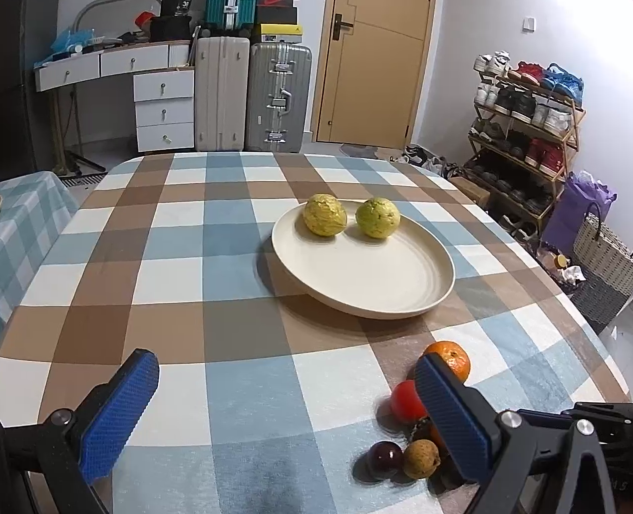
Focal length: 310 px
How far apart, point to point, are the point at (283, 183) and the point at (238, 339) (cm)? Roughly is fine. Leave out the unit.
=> 31
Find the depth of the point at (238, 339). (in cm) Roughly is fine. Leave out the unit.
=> 23
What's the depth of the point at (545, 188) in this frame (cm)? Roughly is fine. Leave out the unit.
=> 135
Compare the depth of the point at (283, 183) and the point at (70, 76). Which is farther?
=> point at (70, 76)
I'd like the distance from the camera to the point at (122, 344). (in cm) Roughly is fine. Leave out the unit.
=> 20
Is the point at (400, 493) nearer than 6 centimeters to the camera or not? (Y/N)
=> N
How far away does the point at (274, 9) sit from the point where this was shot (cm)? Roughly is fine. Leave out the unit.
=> 137
